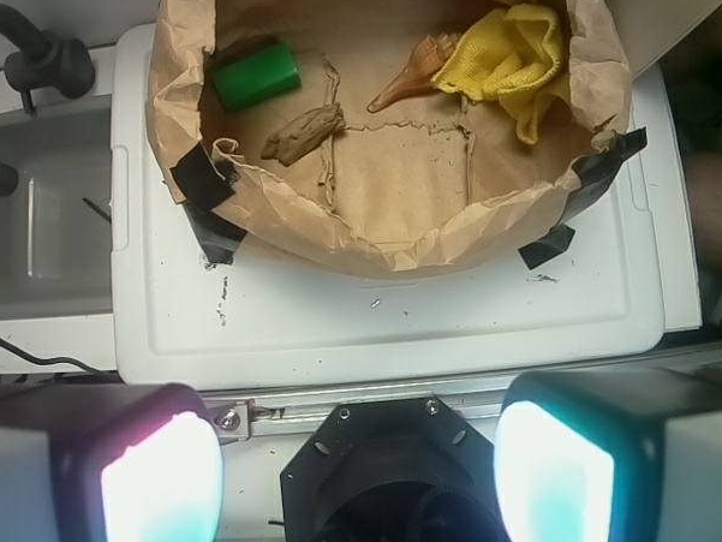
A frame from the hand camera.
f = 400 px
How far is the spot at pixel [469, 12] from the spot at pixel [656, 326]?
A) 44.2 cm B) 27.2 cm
B
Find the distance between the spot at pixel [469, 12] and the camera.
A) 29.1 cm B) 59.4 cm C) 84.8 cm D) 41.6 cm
A
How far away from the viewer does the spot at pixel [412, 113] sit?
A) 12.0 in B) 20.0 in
A
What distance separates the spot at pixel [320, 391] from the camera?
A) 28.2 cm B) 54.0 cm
A
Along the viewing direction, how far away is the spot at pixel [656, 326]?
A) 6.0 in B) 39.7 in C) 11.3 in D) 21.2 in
C
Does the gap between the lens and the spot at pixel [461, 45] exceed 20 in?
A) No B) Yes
A
